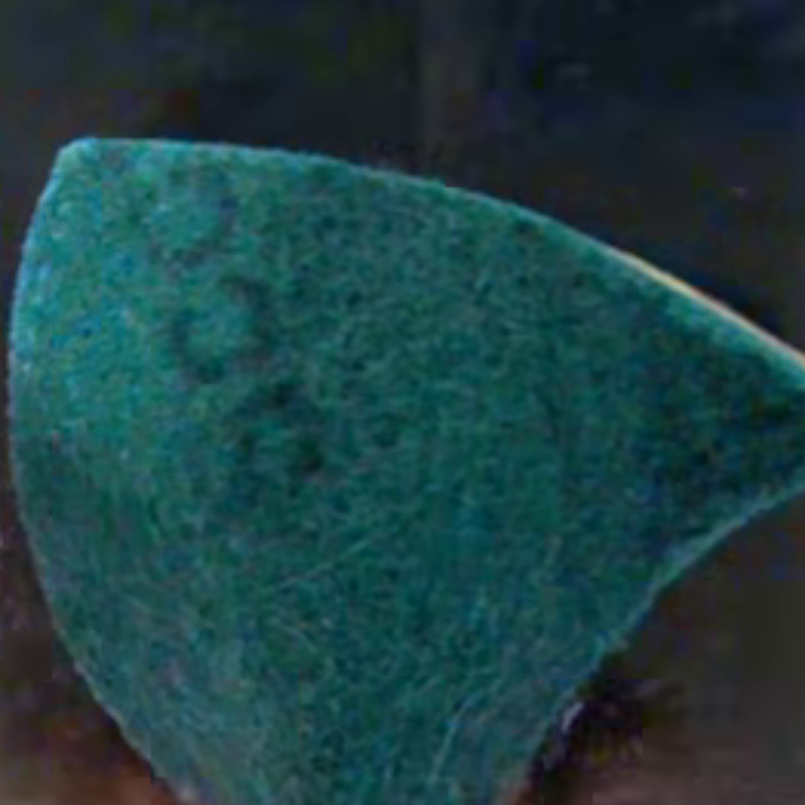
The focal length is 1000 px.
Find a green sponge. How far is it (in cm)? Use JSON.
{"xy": [397, 431], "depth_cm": 7.7}
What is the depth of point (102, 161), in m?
0.086
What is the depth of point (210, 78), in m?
0.094
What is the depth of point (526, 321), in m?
0.077
